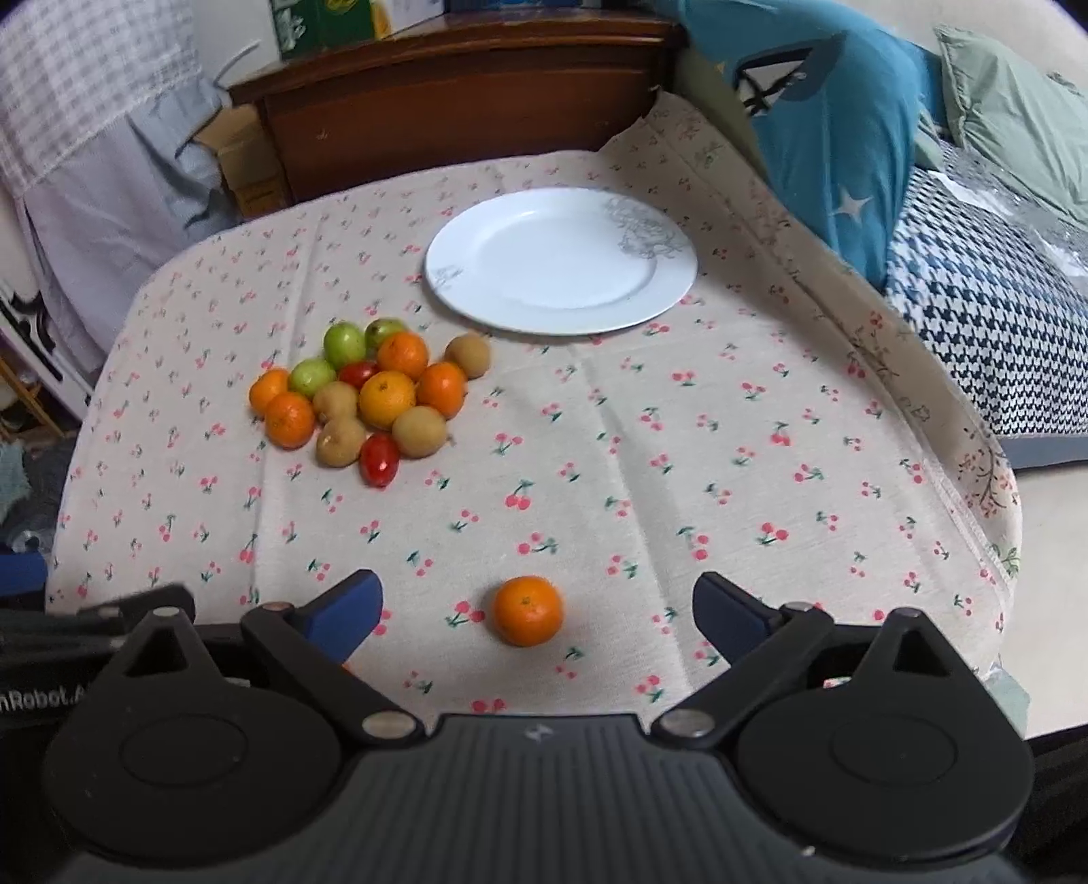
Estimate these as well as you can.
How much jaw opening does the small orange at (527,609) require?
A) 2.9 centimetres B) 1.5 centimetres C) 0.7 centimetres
A

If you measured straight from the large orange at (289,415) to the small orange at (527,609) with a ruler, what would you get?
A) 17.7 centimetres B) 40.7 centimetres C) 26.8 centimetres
A

